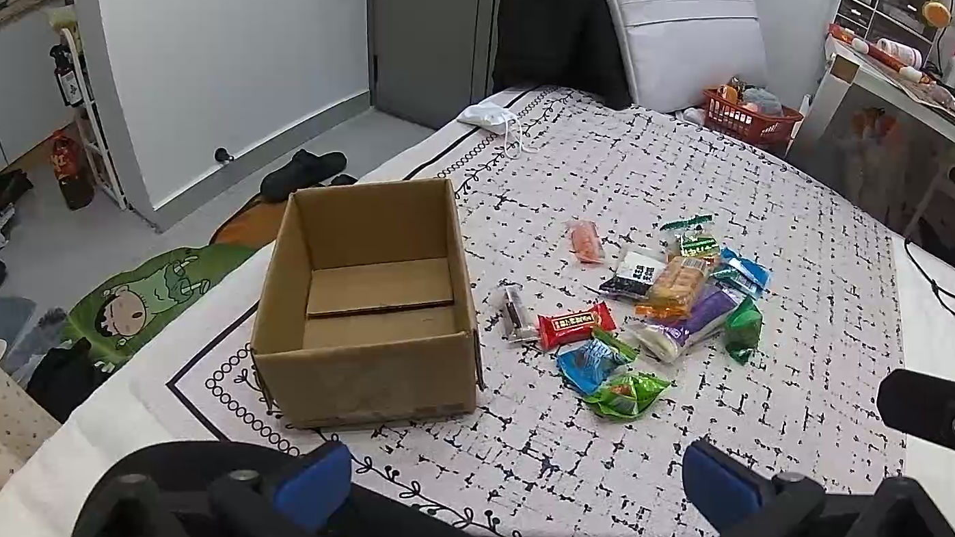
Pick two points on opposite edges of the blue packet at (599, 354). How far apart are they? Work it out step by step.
True span ~ 5.7 cm
Edge pixels: (567, 381), (617, 339)
Span in pixels = sqrt((617 - 567)**2 + (381 - 339)**2) = 65 px
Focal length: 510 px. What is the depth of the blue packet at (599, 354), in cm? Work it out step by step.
Distance from the camera = focal length * true span / span in pixels = 510 * 5.7 / 65 = 44.7 cm
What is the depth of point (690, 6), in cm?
74.1
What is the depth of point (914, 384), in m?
0.118
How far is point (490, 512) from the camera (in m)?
0.338
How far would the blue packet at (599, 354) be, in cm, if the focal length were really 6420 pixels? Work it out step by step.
Distance from the camera = focal length * true span / span in pixels = 6420 * 5.7 / 65 = 563.0 cm
